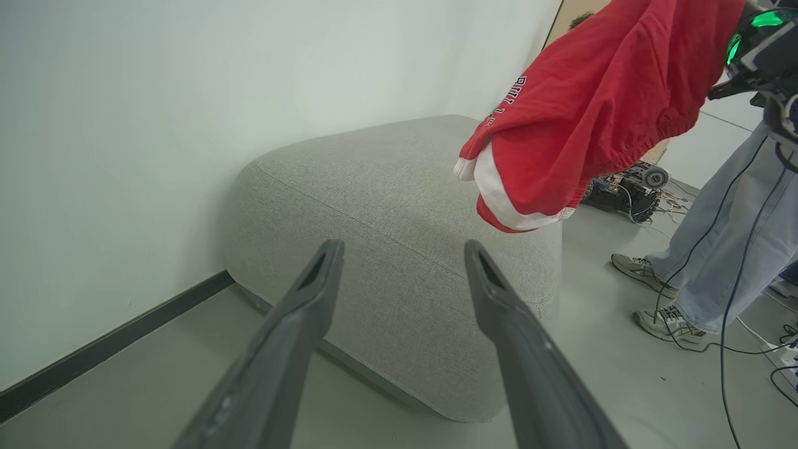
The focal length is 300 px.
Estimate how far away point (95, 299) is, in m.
0.408
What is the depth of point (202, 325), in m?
0.557
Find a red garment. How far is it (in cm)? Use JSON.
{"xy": [608, 95], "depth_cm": 22.9}
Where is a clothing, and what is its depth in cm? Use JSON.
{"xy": [705, 279], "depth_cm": 89.3}
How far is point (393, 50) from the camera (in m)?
0.764
